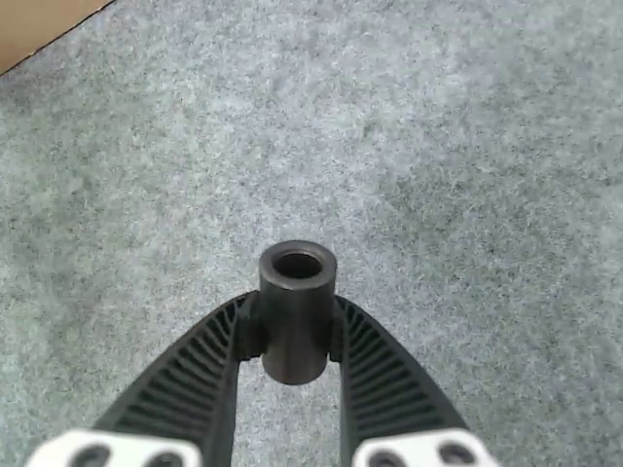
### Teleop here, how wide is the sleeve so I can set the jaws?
2.0 cm

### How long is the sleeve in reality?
4.2 cm

